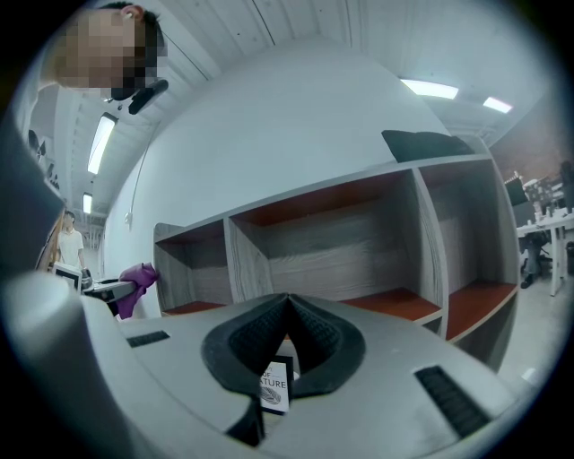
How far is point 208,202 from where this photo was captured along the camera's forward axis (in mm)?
440

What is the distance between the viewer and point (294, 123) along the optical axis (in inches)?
15.02

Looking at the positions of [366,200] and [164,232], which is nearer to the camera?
[366,200]

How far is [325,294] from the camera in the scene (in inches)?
10.99

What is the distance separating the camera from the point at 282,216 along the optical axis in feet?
0.932

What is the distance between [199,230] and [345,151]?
415mm

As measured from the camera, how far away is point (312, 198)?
0.693 feet

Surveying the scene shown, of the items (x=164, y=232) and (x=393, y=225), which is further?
(x=164, y=232)

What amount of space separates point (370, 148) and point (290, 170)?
0.758ft

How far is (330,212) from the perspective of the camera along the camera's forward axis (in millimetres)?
303

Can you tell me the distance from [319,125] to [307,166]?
6.04 inches

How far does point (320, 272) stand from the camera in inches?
11.44

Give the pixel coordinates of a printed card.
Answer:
(275, 385)

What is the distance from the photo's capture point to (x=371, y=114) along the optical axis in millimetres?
307

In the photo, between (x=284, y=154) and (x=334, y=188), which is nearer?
(x=334, y=188)

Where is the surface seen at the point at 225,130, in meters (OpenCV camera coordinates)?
(-0.267, -0.420, 0.486)

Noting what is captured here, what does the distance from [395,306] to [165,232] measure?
0.612 metres

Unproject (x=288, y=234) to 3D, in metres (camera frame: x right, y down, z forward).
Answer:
(0.003, 0.019, 0.327)
